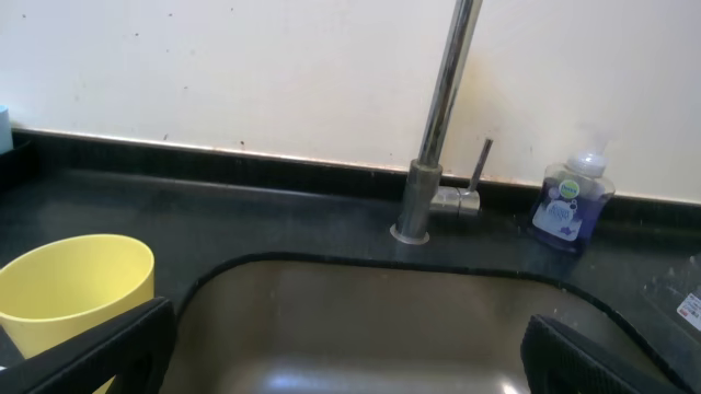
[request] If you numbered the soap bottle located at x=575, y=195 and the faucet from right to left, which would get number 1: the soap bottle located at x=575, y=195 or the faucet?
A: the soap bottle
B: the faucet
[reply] A: the soap bottle
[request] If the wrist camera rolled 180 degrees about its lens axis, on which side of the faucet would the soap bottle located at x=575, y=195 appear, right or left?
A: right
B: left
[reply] B: left
